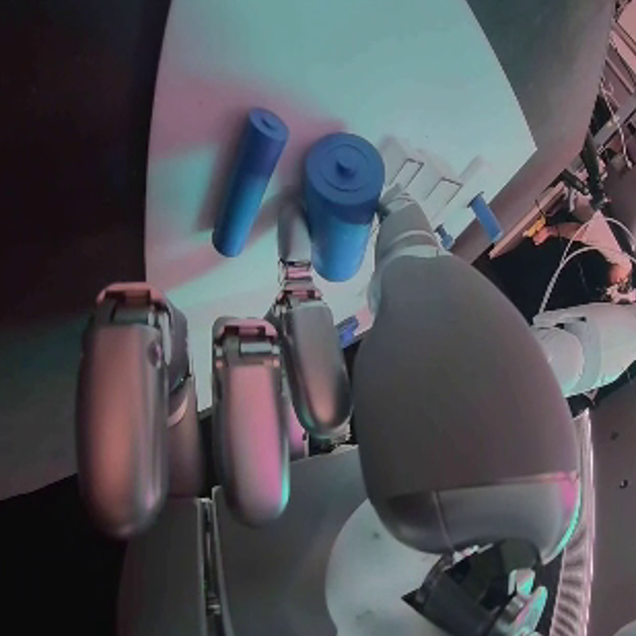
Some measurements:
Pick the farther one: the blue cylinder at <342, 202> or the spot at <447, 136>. The spot at <447, 136>.
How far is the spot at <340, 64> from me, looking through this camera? 8.2 cm.
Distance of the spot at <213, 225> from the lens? 11.4 cm.
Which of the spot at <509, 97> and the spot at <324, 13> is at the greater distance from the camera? The spot at <509, 97>.
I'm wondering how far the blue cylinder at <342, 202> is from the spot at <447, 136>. 10.1 cm.
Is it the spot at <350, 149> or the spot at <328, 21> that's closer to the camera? The spot at <328, 21>.
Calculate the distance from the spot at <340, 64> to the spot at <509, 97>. 15.3 cm.
